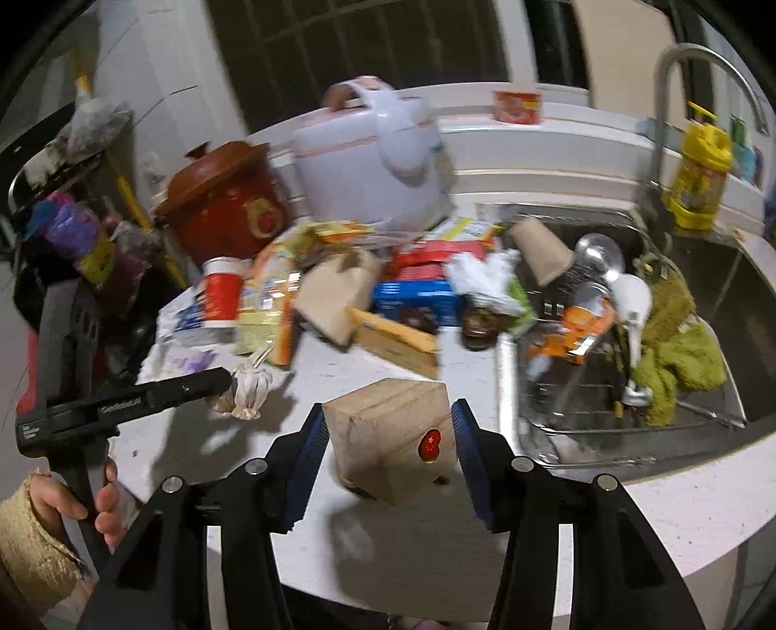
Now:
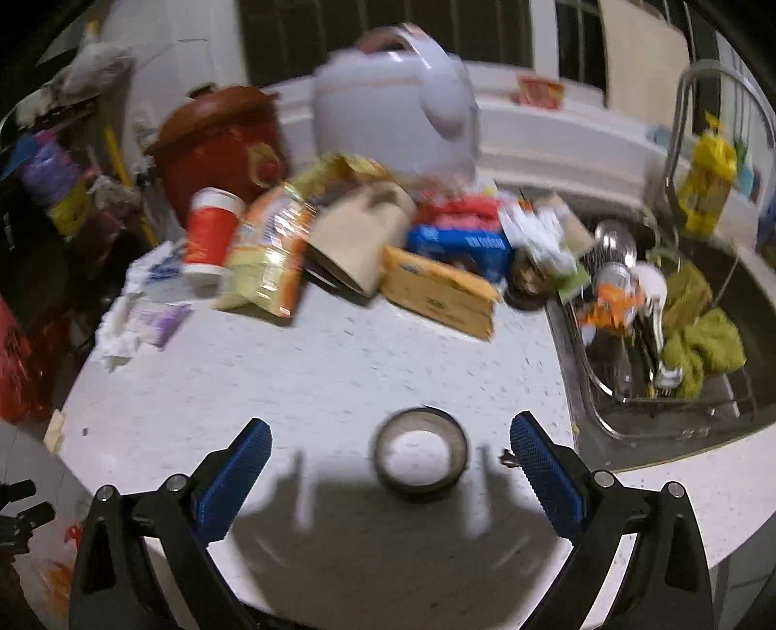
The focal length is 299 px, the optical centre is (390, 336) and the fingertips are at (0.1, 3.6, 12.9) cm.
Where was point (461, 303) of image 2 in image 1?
[411, 352]
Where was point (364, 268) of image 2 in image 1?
[337, 326]
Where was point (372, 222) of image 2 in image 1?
[342, 283]
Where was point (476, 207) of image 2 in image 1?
[434, 256]
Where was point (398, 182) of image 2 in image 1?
[371, 235]
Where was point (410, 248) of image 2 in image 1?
[373, 304]
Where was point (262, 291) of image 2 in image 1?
[263, 345]
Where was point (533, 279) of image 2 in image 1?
[479, 322]
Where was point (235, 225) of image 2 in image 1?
[241, 285]
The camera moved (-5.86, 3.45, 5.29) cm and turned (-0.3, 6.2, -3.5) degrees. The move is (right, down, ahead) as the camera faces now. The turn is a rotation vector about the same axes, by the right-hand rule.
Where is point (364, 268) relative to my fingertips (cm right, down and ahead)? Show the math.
Same point in image 1: (337, 326)
Lens distortion: small
Without the rotation = (337, 326) rotated by (0.3, -6.2, 3.5) degrees = (304, 320)
Shift in x = 304 − 364 = -60 px
Pixels from centre = 304 − 390 = -86 px
Depth = (focal length × move right − pixels from centre × move ahead) ÷ shift = (299 × (-5.86) − (-86) × 5.29) ÷ (-60) = (-1752.14 − (-454.94)) ÷ (-60) = -1297.2 ÷ (-60) = 21.6 cm
Right of the camera = (x − centre x) × depth ÷ focal length = (364 − 390) × 21.6 ÷ 299 = -1.9 cm
Down from the camera = (y − centre y) × depth ÷ focal length = (268 − 336) × 21.6 ÷ 299 = -4.9 cm
Offset = (right, down, depth) − fingertips = (-1.9, -4.9, 21.6) − (0.1, 3.6, 12.9) = (-2.0, -8.5, 8.7) cm
Would closing now pinch that exact spot? no
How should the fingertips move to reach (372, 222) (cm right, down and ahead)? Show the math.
Same point in image 1: (342, 283)
Lens distortion: small
Without the rotation = (342, 283) rotated by (0.3, -6.2, 3.5) degrees = (312, 276)
Shift in x = 312 − 372 = -60 px
Pixels from centre = 312 − 390 = -78 px
Depth = (focal length × move right − pixels from centre × move ahead) ÷ shift = (299 × (-5.86) − (-78) × 5.29) ÷ (-60) = (-1752.14 − (-412.62)) ÷ (-60) = -1339.52 ÷ (-60) = 22.3 cm
Right of the camera ≈ -1.4 cm
Down from the camera ≈ -9.0 cm
Offset = (right, down, depth) − fingertips = (-1.4, -9.0, 22.3) − (0.1, 3.6, 12.9) = (-1.5, -12.6, 9.4) cm
Would closing now pinch that exact spot? no
